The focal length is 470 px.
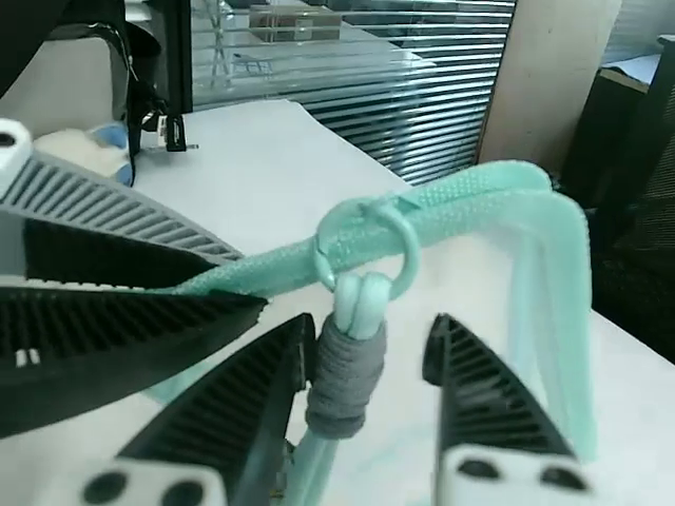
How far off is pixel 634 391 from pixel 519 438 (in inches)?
15.33

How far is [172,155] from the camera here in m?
0.570

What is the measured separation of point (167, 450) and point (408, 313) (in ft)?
1.193

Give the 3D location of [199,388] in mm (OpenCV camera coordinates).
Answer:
(-31, 28, 99)

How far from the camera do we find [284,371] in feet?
0.371

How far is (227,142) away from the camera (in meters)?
0.614

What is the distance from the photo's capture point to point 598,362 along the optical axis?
1.400 feet

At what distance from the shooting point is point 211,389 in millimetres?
100

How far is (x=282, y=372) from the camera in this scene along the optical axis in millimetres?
111

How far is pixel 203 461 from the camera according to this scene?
0.081 meters

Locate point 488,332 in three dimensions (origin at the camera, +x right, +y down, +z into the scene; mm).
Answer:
(129, 72, 434)

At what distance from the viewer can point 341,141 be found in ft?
2.205

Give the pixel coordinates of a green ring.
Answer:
(364,248)

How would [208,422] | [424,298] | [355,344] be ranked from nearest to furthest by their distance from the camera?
[208,422] < [355,344] < [424,298]

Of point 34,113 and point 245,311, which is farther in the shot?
point 34,113

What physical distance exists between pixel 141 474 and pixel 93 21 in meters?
0.424

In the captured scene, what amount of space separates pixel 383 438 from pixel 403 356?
77mm

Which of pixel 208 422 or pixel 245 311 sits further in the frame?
pixel 245 311
